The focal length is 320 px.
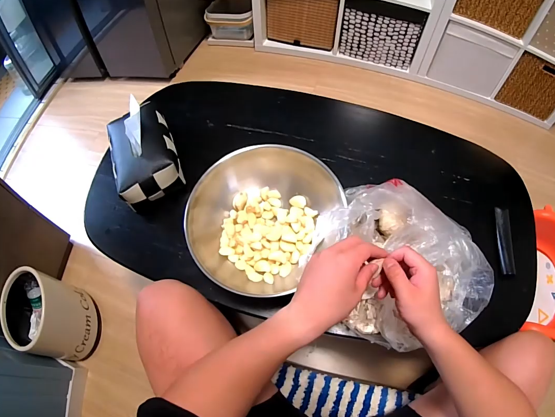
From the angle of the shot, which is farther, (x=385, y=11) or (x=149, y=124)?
(x=385, y=11)

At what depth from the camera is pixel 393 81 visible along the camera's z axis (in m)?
1.269

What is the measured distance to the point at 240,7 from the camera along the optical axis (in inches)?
62.18

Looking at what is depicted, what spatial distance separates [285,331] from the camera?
341 mm

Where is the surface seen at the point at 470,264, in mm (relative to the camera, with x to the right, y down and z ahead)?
(300, 88, 431)

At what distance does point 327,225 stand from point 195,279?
0.245m

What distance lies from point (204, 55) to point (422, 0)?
1026 millimetres

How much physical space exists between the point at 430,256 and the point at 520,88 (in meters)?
1.216

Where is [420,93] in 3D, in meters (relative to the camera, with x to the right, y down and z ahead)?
(0.606, -0.519, 1.241)

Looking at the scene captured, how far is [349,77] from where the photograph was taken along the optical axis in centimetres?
128.5

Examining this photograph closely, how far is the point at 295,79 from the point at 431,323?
1183mm

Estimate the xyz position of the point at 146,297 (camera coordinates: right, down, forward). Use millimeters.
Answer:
(-196, 124, 427)

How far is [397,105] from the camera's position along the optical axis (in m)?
1.206

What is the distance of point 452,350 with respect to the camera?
321 millimetres

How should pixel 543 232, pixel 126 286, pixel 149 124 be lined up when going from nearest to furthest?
pixel 149 124 < pixel 543 232 < pixel 126 286

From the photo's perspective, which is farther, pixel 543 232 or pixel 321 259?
pixel 543 232

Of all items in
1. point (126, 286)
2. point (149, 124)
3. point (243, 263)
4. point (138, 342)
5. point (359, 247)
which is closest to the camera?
point (359, 247)

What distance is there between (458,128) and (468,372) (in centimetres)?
115.5

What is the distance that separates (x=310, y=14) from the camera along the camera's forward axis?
118.4 cm

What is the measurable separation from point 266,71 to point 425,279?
4.089ft

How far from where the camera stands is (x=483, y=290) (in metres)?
0.409

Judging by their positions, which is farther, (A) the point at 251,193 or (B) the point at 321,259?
(A) the point at 251,193

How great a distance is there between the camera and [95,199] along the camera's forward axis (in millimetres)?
604
